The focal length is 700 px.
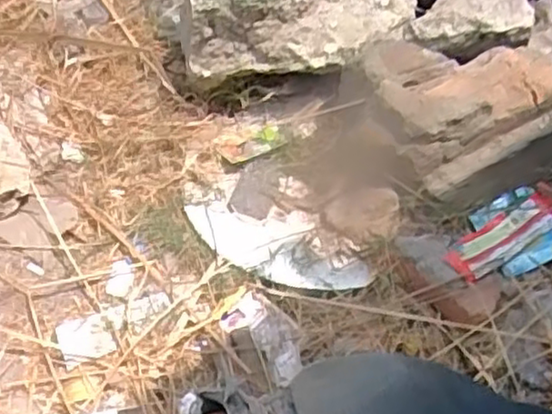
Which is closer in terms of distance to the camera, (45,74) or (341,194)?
(341,194)

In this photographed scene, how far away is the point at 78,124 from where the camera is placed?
1120 mm

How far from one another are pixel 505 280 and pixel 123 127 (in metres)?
0.60

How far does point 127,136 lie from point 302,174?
0.917 ft

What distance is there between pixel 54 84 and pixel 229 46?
329 millimetres

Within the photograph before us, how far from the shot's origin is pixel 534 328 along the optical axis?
2.856ft

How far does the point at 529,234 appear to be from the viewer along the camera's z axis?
3.141ft

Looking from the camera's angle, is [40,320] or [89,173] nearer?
[40,320]

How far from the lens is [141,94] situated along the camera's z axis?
3.765ft

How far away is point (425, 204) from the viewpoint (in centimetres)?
93.1

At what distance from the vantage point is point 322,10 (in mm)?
1048

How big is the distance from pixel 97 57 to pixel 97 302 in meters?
0.47

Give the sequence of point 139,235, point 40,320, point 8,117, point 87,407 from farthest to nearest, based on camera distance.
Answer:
point 8,117 > point 139,235 > point 40,320 > point 87,407

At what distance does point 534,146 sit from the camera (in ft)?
3.10

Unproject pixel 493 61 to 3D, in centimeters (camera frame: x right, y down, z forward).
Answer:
(28.1, -19.1, 97.5)

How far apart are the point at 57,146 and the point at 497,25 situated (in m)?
0.67

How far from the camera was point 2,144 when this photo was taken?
3.231 ft

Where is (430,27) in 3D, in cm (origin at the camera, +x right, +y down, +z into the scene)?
(22.3, -26.4, 108.0)

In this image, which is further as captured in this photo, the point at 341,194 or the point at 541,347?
the point at 341,194

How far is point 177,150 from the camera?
3.479 ft

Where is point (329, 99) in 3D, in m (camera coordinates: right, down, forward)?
(0.079, -0.164, 1.093)

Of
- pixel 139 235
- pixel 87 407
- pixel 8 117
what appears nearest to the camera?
pixel 87 407

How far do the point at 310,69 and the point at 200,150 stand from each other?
20.2 cm
